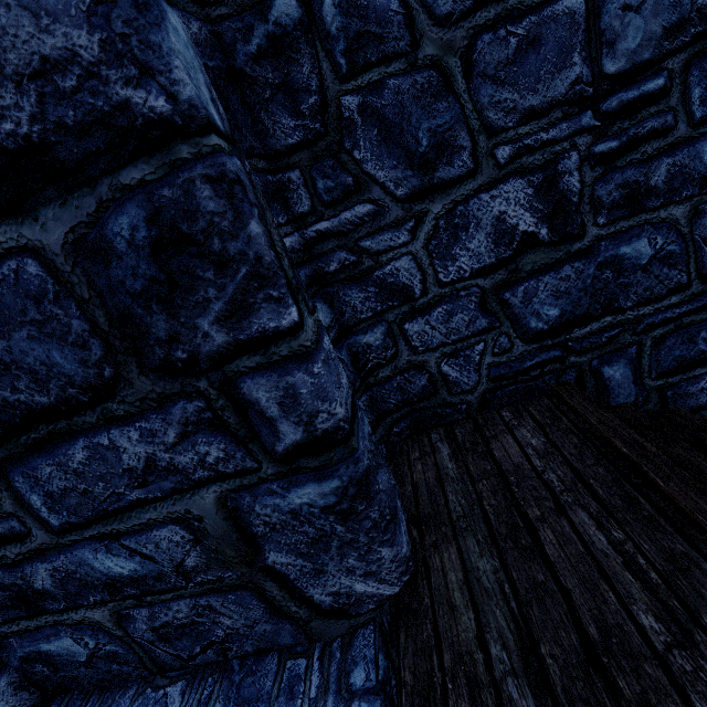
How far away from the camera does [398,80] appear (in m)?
2.27

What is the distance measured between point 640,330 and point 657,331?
0.43 ft

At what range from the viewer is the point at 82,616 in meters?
1.74

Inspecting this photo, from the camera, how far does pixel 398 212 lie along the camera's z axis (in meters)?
2.54

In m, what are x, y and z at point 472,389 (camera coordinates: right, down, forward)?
(1.00, 0.30, 2.97)

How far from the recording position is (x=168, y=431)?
134cm

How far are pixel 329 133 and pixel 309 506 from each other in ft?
7.60

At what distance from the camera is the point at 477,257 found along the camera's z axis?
2.61 metres

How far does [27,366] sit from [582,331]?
3.32 metres

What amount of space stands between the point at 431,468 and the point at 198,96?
2.36 meters

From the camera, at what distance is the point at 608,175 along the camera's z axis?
2.38 metres

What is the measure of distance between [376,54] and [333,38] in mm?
286

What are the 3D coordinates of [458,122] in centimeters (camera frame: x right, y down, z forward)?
(69, -152, 233)

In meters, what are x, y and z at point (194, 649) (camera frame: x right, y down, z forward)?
(-0.80, 1.49, 1.79)

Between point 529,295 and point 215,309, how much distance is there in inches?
92.9

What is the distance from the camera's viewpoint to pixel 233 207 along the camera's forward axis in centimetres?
113

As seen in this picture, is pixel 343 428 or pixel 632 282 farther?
pixel 632 282

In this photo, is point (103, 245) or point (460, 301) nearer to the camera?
point (103, 245)

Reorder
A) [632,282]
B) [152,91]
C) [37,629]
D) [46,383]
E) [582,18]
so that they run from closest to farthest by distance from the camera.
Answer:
[152,91], [46,383], [37,629], [582,18], [632,282]

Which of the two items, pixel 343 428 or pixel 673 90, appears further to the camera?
pixel 673 90

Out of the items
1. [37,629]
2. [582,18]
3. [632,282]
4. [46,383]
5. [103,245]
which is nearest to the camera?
[103,245]

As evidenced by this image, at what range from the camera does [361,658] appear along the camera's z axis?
1.59 metres

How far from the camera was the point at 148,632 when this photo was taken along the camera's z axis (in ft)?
5.76
